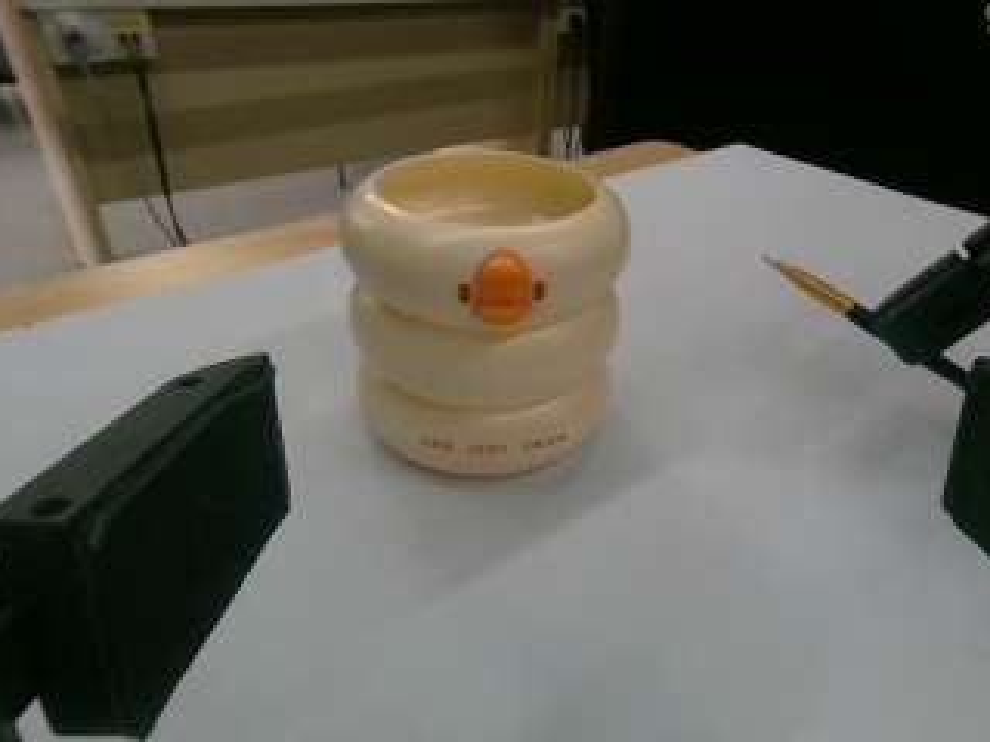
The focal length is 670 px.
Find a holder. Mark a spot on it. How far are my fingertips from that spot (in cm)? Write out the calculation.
Where the fingertips would meet: at (604, 382), depth: about 11.2 cm
Holder: at (487, 310), depth: about 20.4 cm
Ahead = object depth - fingertip depth = 20.4 - 11.2 = 9.2 cm
Right of the fingertips: about -2.7 cm
Down from the fingertips: about -2.0 cm
Distance = sqrt(ahead^2 + right^2 + down^2) = sqrt(9.2^2 + (-2.7)^2 + (-2.0)^2) = 9.8 cm
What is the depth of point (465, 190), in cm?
27.5
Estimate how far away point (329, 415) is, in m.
0.287
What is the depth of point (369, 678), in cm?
19.2
